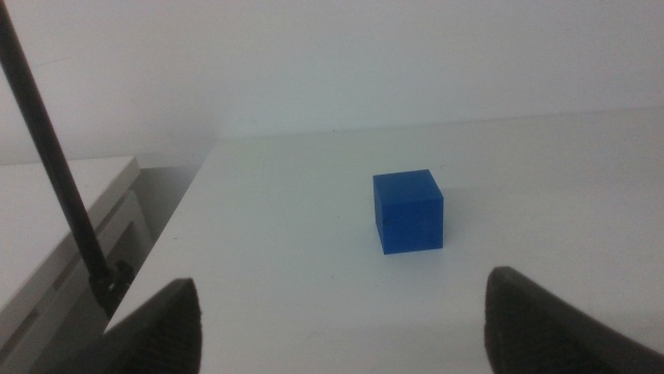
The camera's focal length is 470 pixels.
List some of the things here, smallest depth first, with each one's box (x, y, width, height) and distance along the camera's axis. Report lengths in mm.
blue cube: [372, 170, 72, 85]; 374 mm
black pole: [0, 0, 134, 318]; 505 mm

